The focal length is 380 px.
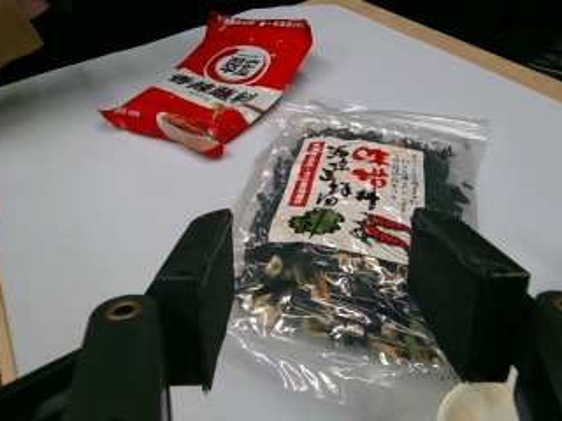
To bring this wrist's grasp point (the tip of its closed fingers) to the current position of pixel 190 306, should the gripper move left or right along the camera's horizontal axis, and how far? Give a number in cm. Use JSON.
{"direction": "left", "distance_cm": 2.8}

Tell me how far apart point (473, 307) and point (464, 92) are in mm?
388

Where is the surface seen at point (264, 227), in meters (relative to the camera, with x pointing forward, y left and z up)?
(0.262, 0.011, -0.011)

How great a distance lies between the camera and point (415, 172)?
293mm

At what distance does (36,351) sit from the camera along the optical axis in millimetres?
238

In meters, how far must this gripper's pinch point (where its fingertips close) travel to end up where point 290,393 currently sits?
0.132

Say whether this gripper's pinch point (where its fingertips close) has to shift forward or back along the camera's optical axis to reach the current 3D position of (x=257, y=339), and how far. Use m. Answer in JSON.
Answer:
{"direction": "forward", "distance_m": 0.107}

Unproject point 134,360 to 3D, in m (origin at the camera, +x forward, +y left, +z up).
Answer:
(0.055, 0.021, -0.022)

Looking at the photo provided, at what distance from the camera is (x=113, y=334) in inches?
2.37

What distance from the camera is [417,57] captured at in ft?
1.479

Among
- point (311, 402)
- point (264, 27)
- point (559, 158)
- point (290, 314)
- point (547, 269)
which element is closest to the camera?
point (311, 402)

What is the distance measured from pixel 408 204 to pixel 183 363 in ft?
0.732

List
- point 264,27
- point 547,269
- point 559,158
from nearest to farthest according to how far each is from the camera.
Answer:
1. point 547,269
2. point 559,158
3. point 264,27

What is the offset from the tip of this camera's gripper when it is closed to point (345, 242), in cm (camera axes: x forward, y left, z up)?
(12.9, -2.9, -1.4)

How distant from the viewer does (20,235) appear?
0.304 meters

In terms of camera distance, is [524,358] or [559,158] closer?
[524,358]

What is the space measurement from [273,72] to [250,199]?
186 mm

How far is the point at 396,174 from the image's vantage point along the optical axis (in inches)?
11.45

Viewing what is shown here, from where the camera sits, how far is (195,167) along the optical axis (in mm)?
344

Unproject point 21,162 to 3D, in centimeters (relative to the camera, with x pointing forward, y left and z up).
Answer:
(36.7, 24.7, 4.6)

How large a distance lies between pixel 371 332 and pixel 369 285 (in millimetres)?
27

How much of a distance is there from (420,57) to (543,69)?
161.9cm

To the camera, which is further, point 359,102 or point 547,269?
point 359,102

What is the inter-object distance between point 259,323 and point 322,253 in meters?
0.057

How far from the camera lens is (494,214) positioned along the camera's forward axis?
28.3 centimetres

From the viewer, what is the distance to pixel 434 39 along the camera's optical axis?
0.511m

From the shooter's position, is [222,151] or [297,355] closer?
[297,355]
